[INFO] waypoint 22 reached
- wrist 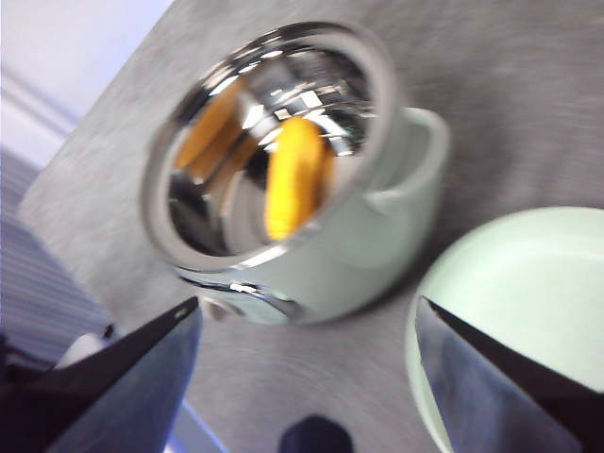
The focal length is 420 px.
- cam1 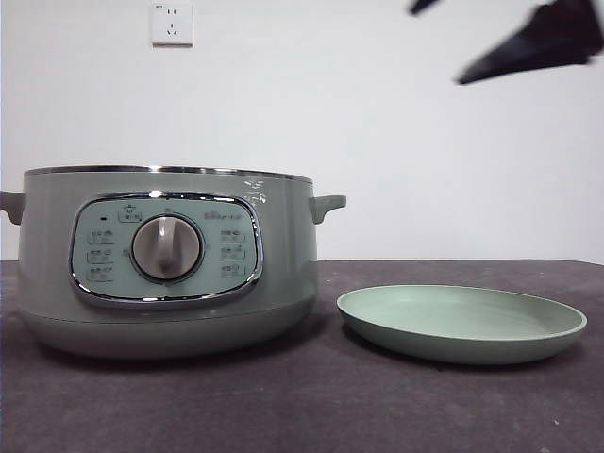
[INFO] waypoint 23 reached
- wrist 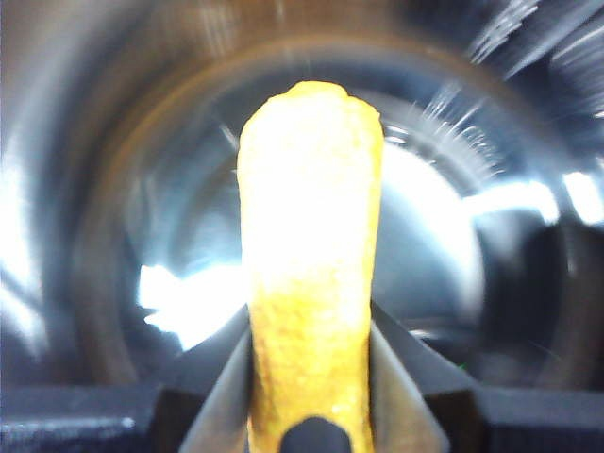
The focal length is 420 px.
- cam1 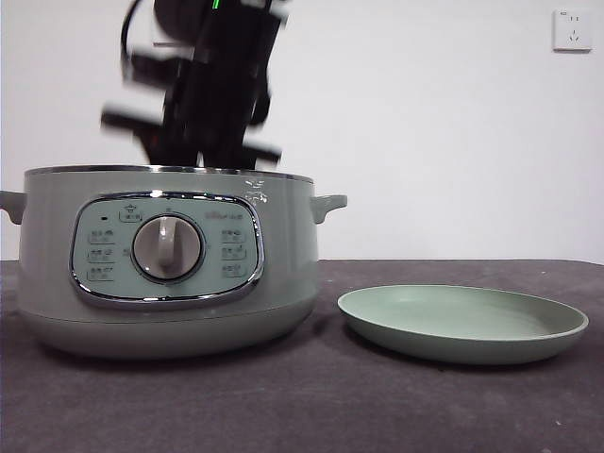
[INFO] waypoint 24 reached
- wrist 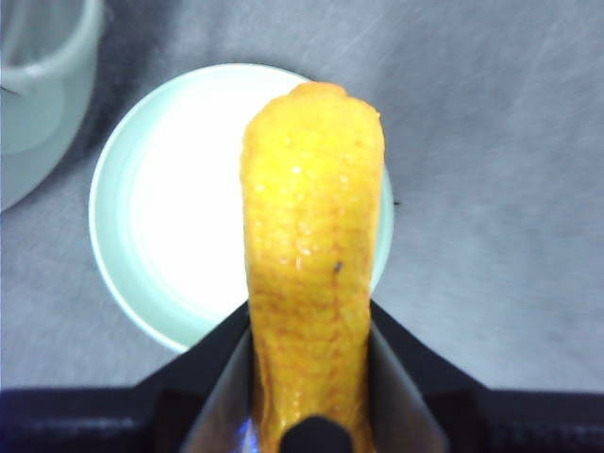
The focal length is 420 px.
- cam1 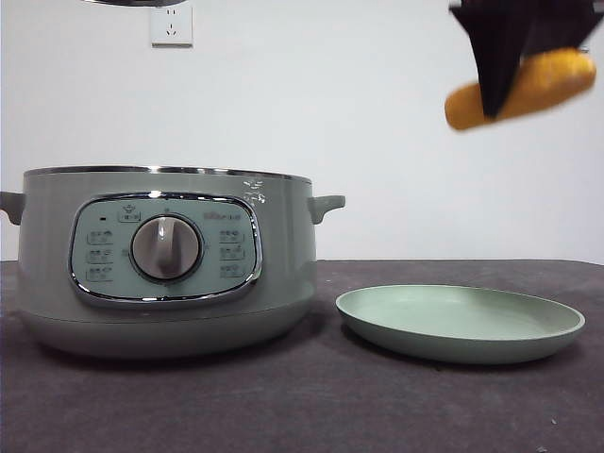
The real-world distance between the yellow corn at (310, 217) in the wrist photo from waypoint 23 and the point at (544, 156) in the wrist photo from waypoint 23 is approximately 16 cm.
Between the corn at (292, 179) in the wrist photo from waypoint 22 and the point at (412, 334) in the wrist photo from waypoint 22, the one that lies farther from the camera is the corn at (292, 179) in the wrist photo from waypoint 22.
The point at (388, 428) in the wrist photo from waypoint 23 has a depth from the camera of 9 cm.
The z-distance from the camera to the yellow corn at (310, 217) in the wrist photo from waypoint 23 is 10 cm.
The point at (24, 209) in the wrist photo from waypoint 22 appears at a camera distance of 82 cm.
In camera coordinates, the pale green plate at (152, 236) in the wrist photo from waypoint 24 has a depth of 30 cm.
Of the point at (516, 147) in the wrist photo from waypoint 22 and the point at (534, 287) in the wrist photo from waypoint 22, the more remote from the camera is the point at (516, 147) in the wrist photo from waypoint 22.
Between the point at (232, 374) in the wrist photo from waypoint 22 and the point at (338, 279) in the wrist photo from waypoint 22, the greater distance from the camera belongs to the point at (232, 374) in the wrist photo from waypoint 22.
